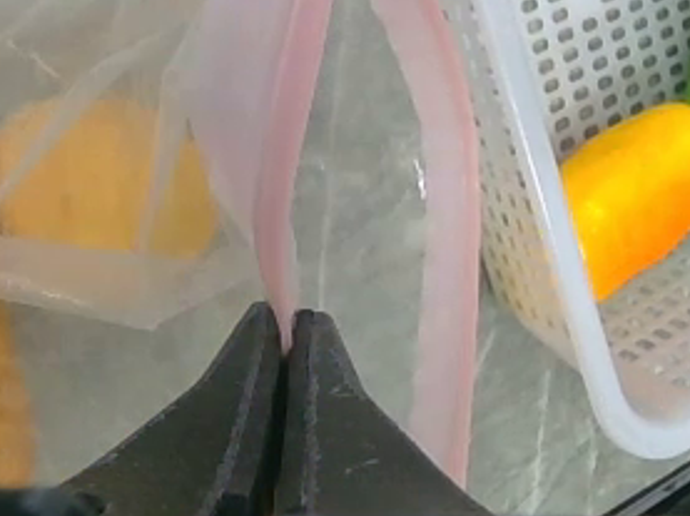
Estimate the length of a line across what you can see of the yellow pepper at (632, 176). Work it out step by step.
Real size ≈ 5.7 cm
Endpoints: (603, 133), (678, 242)
Size in the image = √((678 - 603)² + (242 - 133)²) = 132 px
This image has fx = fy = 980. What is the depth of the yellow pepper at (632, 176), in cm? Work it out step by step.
Distance = focal length · real size / size in the image = 980 · 5.7 / 132 = 42.3 cm
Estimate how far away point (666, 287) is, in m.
0.454
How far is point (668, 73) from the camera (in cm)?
48.4
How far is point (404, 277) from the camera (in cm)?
42.4
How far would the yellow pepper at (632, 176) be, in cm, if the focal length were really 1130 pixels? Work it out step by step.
Distance = focal length · real size / size in the image = 1130 · 5.7 / 132 = 48.8 cm
